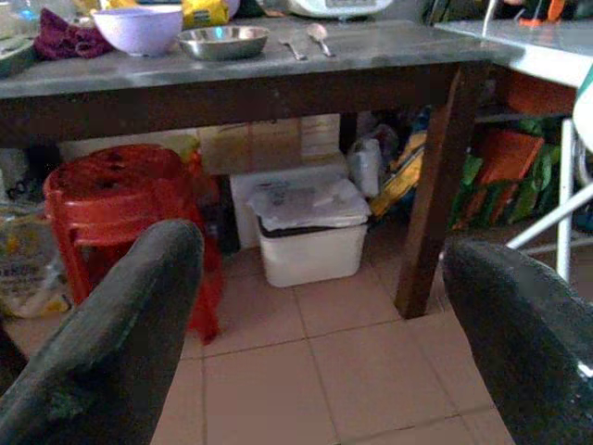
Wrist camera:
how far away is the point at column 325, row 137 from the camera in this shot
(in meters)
1.194 m.
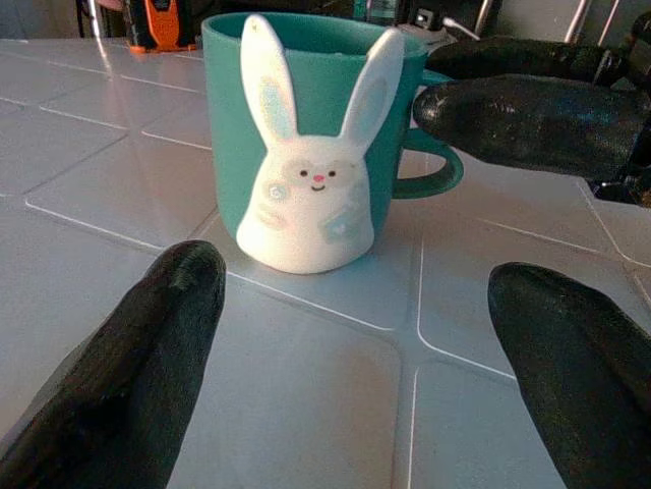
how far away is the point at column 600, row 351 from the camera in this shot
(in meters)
0.066 m.
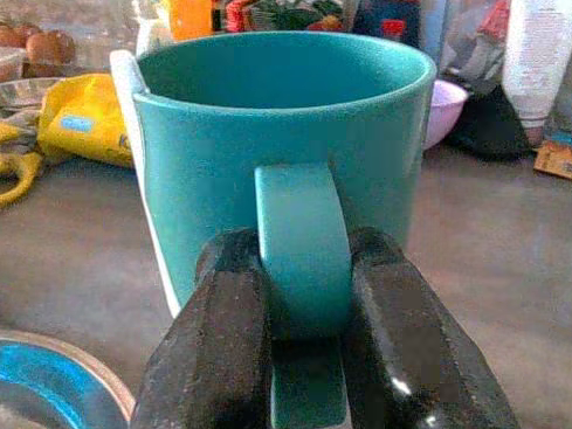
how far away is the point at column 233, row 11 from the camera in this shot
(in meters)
0.475 m.
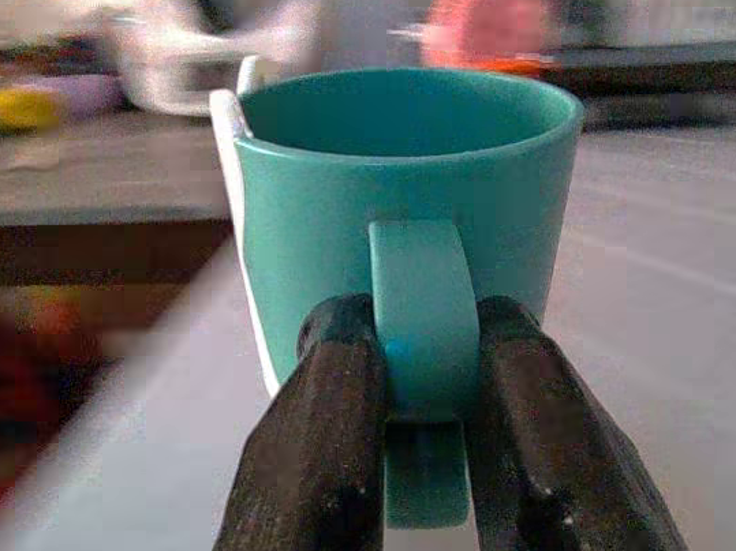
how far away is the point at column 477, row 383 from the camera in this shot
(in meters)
0.078 m.
